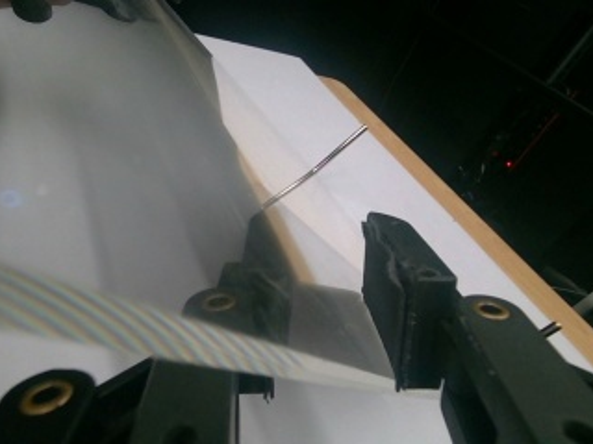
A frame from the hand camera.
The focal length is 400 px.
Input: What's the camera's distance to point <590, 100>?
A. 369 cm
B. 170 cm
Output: B
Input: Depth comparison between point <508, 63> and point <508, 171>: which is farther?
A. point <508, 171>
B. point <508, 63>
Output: A
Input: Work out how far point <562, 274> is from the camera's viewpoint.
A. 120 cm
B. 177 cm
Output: B
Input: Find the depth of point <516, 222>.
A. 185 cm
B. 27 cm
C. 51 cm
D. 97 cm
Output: A
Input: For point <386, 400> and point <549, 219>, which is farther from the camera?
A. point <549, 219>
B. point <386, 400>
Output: A
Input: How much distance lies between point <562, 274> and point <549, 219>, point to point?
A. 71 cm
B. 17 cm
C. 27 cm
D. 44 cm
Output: C
